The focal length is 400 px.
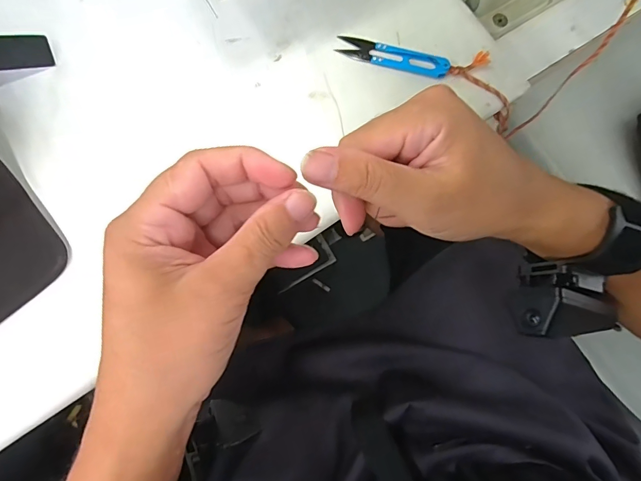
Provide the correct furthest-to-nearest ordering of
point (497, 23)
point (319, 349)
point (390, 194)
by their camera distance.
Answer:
point (319, 349), point (497, 23), point (390, 194)

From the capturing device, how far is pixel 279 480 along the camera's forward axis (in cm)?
38.1

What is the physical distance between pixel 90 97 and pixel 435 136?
0.313m

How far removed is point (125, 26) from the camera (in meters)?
0.364

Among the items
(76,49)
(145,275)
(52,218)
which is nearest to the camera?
(145,275)

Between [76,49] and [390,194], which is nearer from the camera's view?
[390,194]

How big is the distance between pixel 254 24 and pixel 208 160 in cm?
24.2

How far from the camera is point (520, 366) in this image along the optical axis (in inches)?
16.60

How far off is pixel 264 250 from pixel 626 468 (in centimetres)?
44.0

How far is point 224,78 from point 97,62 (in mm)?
117

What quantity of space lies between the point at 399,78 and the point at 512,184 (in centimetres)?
20.1

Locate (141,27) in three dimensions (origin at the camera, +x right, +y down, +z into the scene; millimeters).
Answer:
(-167, -198, 364)

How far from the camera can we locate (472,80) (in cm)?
36.1

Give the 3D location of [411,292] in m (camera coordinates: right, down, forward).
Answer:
(0.113, 0.066, 0.499)

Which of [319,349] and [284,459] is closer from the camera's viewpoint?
[284,459]

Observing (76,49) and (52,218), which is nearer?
(52,218)

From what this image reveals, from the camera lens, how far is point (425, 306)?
1.594ft

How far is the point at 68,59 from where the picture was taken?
0.350 m

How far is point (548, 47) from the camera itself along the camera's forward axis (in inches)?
16.36

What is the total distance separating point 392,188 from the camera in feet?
0.622

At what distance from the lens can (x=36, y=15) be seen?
0.355m

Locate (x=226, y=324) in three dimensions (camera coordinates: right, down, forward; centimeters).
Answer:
(-4.0, 3.6, 16.7)

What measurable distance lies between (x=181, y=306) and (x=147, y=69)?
28.7 cm
